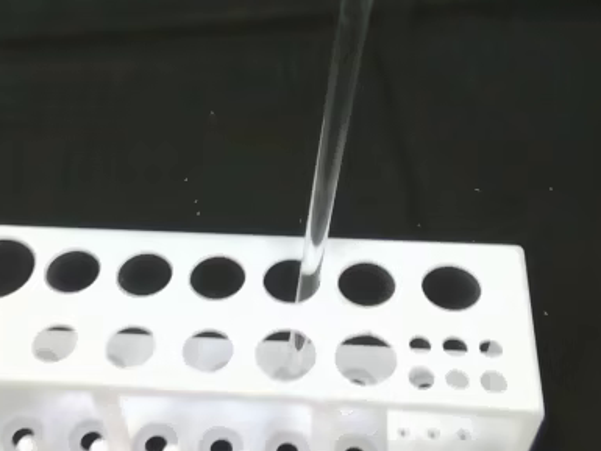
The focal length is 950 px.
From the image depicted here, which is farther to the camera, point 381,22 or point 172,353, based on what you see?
point 381,22

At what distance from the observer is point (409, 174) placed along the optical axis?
513mm

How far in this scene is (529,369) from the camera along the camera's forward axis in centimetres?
34.1

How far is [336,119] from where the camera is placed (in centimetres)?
29.1

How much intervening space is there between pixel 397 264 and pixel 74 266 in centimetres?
12.8

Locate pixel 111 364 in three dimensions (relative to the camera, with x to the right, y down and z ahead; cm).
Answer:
(-6.8, 5.0, 34.0)

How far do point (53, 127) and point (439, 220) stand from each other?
22.1cm

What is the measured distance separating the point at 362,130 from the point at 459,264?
0.179m

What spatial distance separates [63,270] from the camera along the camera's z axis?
37.7 cm

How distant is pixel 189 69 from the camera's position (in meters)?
0.563

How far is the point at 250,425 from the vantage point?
1.365 feet

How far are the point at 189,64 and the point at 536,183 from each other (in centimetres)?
21.0

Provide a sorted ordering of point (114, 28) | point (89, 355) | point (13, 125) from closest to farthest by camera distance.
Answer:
point (89, 355) < point (13, 125) < point (114, 28)

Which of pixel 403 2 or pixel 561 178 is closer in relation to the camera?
pixel 561 178

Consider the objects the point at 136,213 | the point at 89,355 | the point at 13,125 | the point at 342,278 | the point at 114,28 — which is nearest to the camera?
the point at 89,355

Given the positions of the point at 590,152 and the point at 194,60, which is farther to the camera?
the point at 194,60

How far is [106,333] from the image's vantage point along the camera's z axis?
0.348m

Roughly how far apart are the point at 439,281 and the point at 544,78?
0.746 ft

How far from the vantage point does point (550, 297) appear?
1.525ft

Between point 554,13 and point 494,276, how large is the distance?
0.930 ft

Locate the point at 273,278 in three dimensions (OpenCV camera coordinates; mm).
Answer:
(-10, 21, 374)

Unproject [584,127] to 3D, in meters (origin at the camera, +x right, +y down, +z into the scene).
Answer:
(0.154, -0.054, 0.534)

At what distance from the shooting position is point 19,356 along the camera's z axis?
1.121ft
